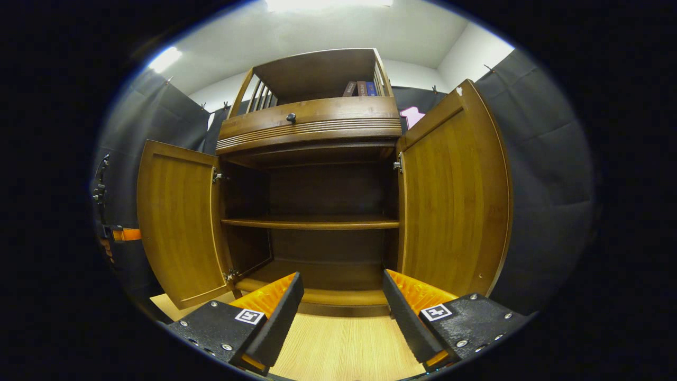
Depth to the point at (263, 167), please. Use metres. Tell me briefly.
In camera coordinates, the point at (263, 167) has a depth of 0.737 m.
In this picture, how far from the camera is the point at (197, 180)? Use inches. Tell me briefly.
The camera sees the point at (197, 180) at a depth of 15.0 in.
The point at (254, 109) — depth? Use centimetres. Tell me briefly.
Measured from the camera, the point at (254, 109) is 68.5 cm away.
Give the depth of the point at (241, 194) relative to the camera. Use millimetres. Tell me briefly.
The range from the camera to the point at (241, 194) is 617 mm.
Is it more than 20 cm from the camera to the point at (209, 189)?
yep
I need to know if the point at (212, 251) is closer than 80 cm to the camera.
yep
